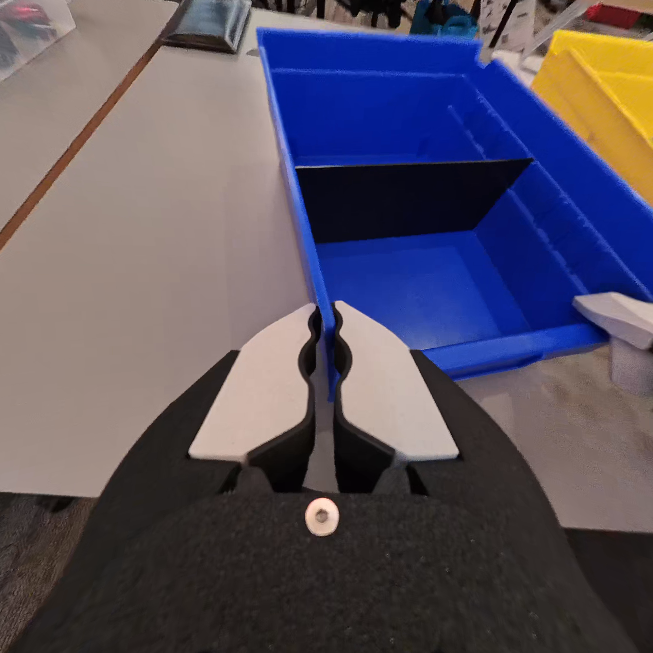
The distance from the camera to the spot at pixel (x=461, y=575) is 0.042 meters.
Between the spot at pixel (x=5, y=617) and the spot at pixel (x=459, y=140), the one more in the foreground is the spot at pixel (x=459, y=140).
From where the picture was taken, the spot at pixel (x=316, y=305) is about 0.120 meters away.
The camera's distance to the spot at pixel (x=374, y=185) comes out to 0.209 meters.
Comparing how far the spot at pixel (x=23, y=406) and the spot at pixel (x=109, y=90) are from the camera, the nearer is the spot at pixel (x=23, y=406).
The estimated distance from the spot at pixel (x=374, y=185) to the spot at pixel (x=461, y=575) is 0.222 meters.
The distance separating the spot at pixel (x=459, y=140) and the spot at pixel (x=109, y=90) is roughly 0.448 meters.
